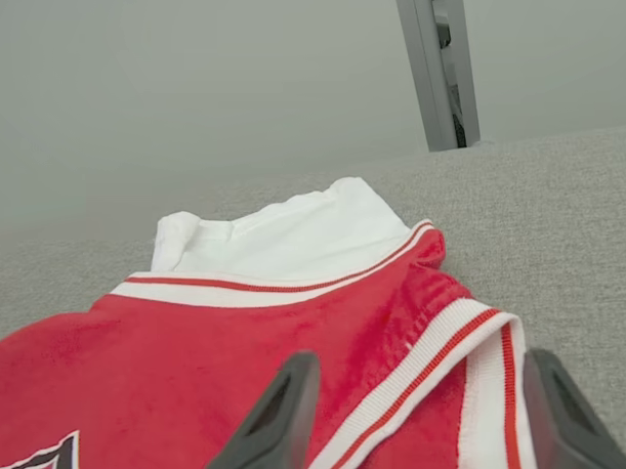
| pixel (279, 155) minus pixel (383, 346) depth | 520 mm. |
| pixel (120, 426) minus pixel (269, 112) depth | -481 mm. |
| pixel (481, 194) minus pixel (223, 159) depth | -450 mm. |
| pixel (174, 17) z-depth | 632 mm. |
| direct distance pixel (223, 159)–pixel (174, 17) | 163 mm. |
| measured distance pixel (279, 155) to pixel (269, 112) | 54 mm. |
